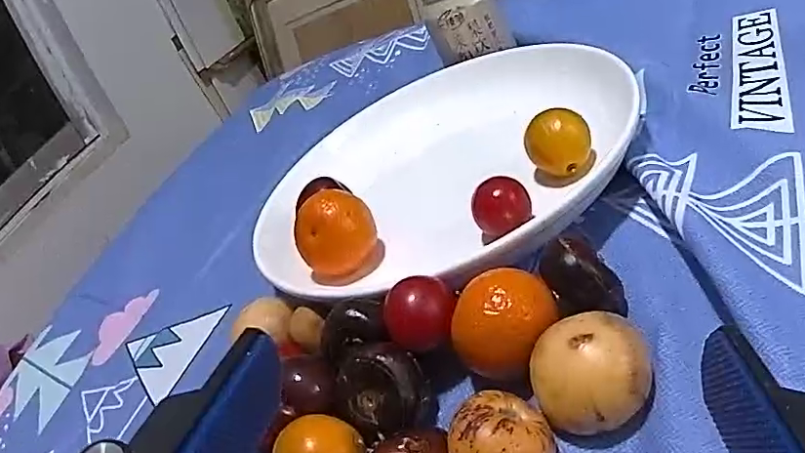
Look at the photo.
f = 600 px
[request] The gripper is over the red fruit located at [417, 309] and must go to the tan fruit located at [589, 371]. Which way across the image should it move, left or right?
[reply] right
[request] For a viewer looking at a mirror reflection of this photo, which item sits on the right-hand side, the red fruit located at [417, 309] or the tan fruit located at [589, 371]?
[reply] the red fruit
